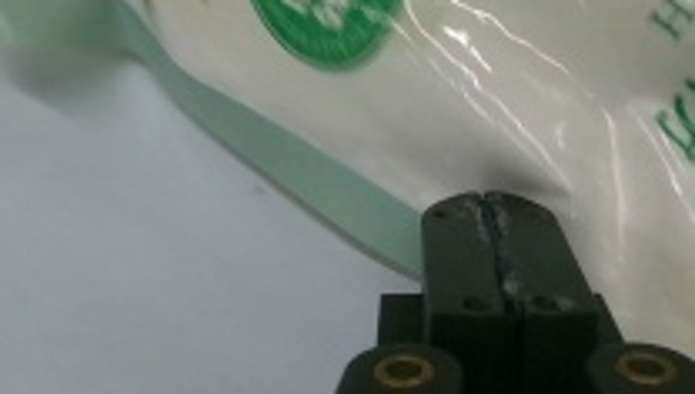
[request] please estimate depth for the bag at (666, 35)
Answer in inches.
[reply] 3.9 inches
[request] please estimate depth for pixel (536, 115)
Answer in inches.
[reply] 4.3 inches
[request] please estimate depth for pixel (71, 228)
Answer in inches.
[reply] 5.7 inches
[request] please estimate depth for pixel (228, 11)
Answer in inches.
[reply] 5.0 inches
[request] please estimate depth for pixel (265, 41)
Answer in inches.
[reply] 5.0 inches
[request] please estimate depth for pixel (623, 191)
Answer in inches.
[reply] 4.0 inches
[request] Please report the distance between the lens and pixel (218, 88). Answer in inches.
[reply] 5.1 inches
